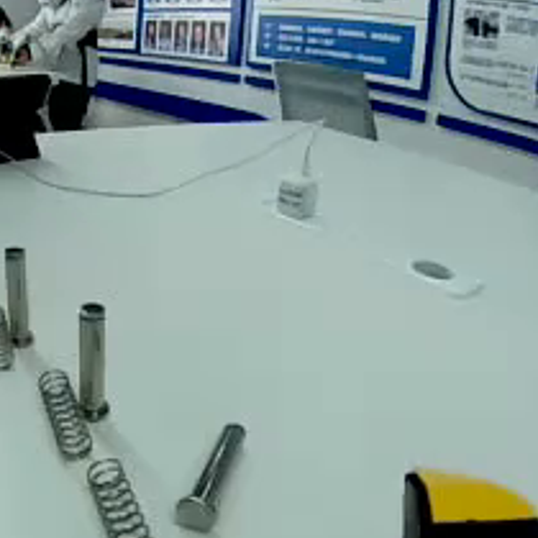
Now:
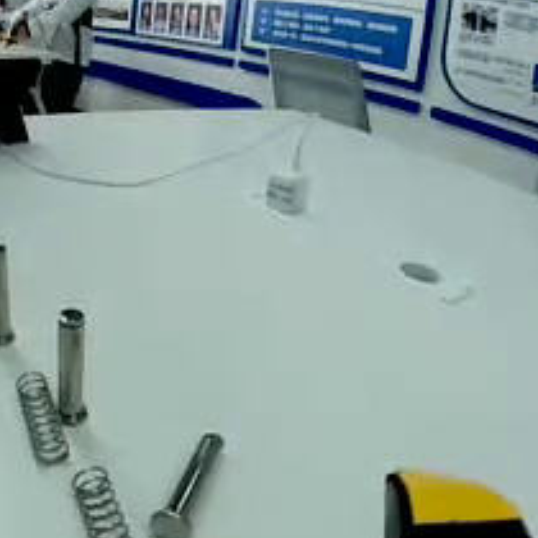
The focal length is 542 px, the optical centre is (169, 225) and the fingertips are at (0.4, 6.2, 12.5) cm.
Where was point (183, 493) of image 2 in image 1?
[206, 482]
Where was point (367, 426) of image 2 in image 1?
[381, 420]
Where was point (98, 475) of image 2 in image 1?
[113, 467]
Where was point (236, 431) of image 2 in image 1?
[254, 422]
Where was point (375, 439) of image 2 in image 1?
[389, 433]
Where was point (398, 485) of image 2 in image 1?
[417, 484]
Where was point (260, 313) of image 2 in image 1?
[273, 312]
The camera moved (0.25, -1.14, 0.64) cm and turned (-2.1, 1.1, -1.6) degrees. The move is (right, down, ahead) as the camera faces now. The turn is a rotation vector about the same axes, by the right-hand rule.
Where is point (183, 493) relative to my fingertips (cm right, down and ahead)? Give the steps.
In image 1: (206, 482)
Lens distortion: too large to triangulate
Depth ≈ 19.5 cm
Right of the camera ≈ 0.5 cm
Down from the camera ≈ 10.6 cm
From the fingertips = (right, down, depth) - fingertips = (0.5, 10.6, 19.5) - (0.4, 6.2, 12.5) = (0.1, 4.4, 7.0) cm
Would the fingertips close on that exact spot? no
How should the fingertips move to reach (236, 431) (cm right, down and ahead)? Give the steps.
In image 1: (254, 422)
Lens distortion: significant, but it mostly cancels in the depth
Without the rotation = (254, 422) rotated by (2.1, -1.1, 1.6) degrees = (237, 401)
Disparity in y = 401 - 431 = -30 px
Pixels from centre = 401 - 225 = 176 px
Depth = (focal length * move down - pixels from centre * move ahead) / disparity = (542 * (-1.14) - 176 * 0.64) / (-30) = (-617.88 - 112.64) / (-30) = -730.52 / (-30) = 24.4 cm
Right of the camera ≈ 3.2 cm
Down from the camera ≈ 9.8 cm
From the fingertips = (right, down, depth) - fingertips = (3.2, 9.8, 24.4) - (0.4, 6.2, 12.5) = (2.8, 3.6, 11.9) cm
Would the fingertips close on that exact spot? no
